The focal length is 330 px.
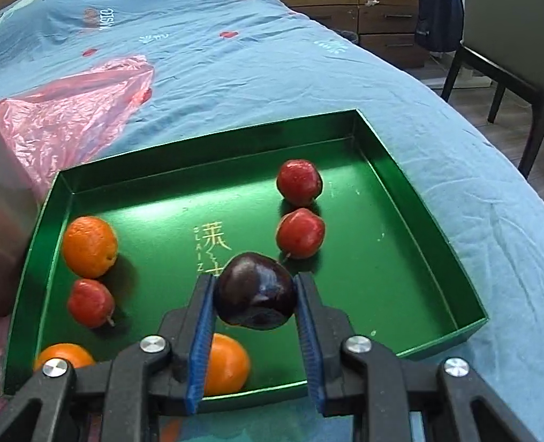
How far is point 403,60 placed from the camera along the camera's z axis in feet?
5.10

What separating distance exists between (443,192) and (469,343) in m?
0.13

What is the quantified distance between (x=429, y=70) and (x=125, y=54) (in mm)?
1658

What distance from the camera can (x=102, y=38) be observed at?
2.397 ft

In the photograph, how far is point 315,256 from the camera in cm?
22.9

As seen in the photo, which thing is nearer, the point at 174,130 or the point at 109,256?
the point at 109,256

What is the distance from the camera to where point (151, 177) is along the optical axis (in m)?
0.29

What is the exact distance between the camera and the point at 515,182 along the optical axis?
0.27m

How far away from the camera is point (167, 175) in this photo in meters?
0.29

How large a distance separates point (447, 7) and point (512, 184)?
1394 mm

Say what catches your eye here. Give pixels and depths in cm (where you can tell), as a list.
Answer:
- tray (211, 146): 28.9 cm
- dark plum (256, 292): 10.5 cm
- chair (526, 41)
- blue bedspread (211, 25): 67.6 cm

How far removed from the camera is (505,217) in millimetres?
222

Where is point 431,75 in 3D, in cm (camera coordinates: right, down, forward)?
(90.2, -78.5, 154.7)

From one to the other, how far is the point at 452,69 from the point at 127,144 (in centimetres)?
104.7

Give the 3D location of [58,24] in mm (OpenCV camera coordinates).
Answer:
(-723, -658, 793)

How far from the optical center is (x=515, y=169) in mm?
285

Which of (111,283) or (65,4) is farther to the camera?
(65,4)

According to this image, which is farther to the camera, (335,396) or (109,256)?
(109,256)
